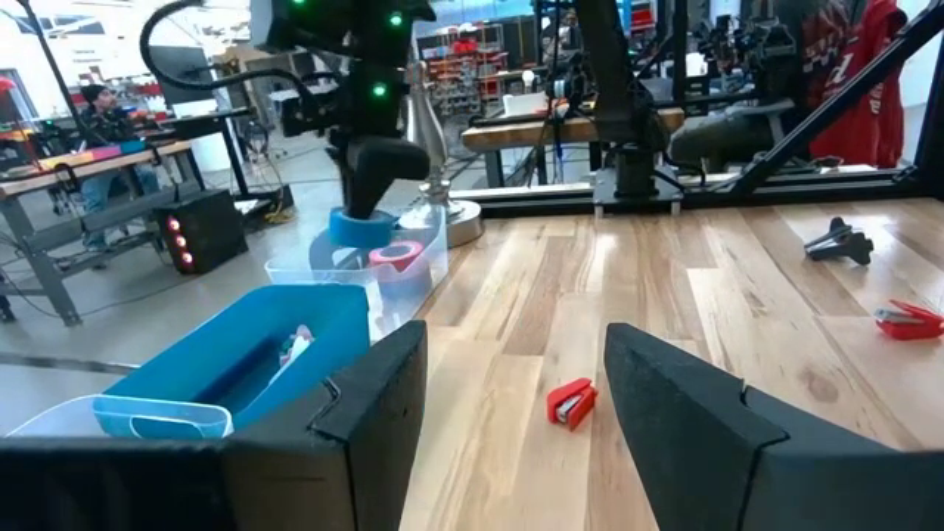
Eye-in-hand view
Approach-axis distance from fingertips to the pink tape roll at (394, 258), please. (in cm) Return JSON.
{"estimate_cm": 41.4}
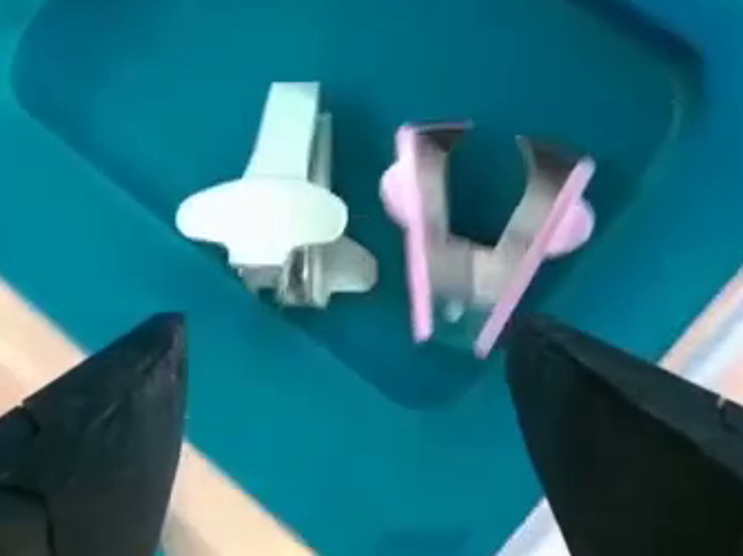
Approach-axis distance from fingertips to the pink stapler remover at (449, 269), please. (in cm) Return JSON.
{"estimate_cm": 5.6}
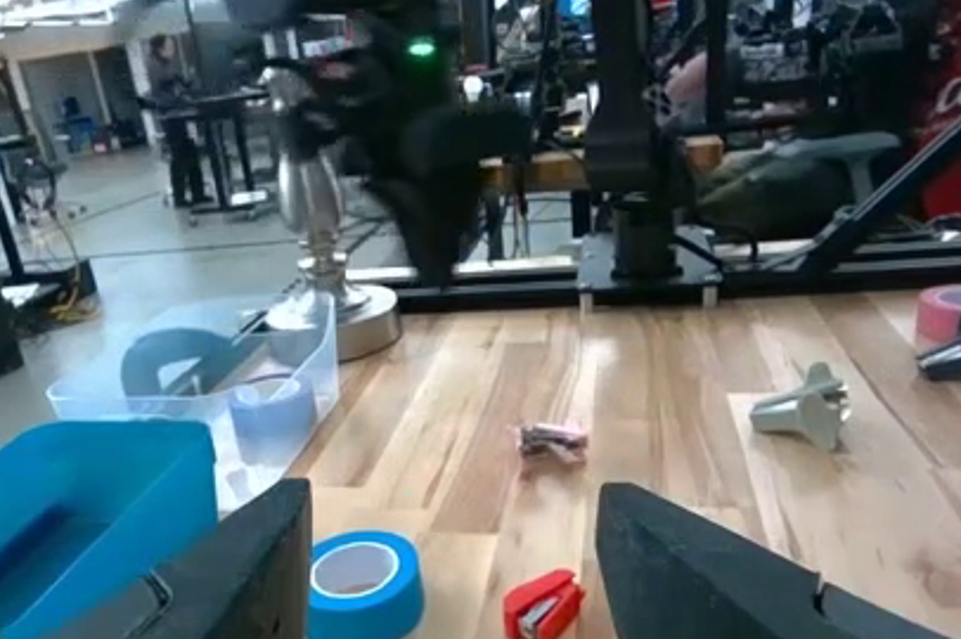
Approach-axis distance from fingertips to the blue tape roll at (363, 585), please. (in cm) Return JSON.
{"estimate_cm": 22.2}
